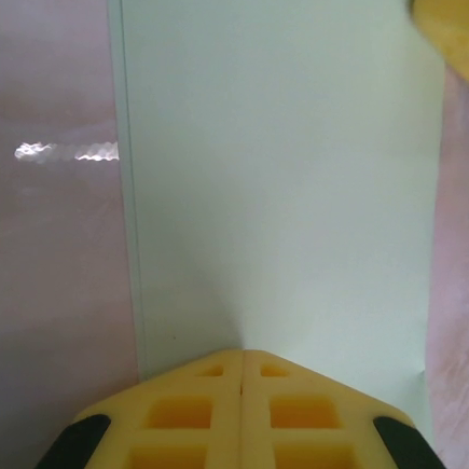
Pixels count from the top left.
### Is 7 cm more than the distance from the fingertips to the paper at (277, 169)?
Yes

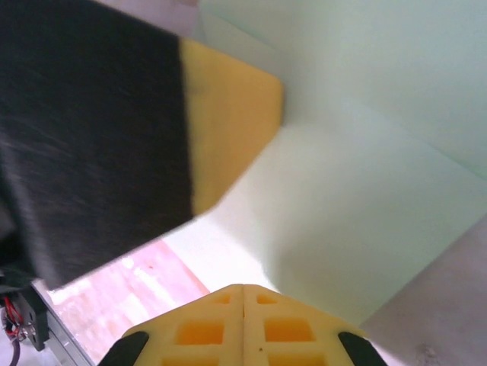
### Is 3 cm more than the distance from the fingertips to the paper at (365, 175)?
No

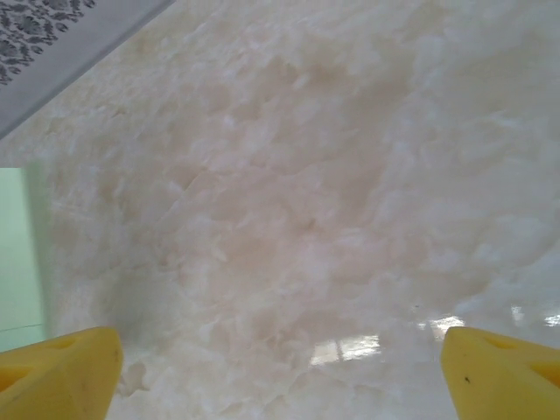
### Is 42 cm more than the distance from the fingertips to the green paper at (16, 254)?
Yes

